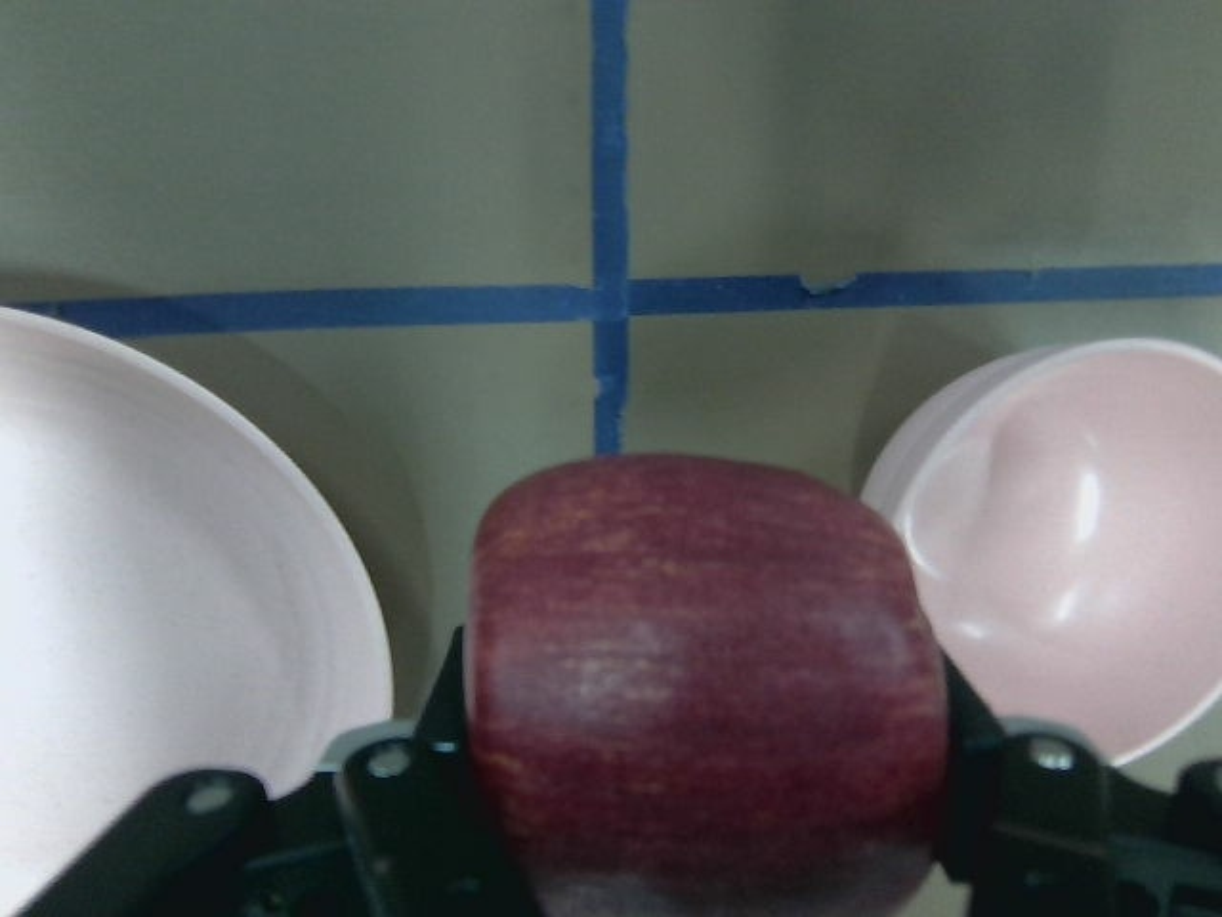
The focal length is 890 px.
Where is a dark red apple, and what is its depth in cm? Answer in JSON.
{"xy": [707, 688], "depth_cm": 10.9}
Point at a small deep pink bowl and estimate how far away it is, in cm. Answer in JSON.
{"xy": [1051, 488], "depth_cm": 26.5}
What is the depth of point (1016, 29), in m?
0.240
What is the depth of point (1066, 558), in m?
0.271
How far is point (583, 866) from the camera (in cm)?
10.8
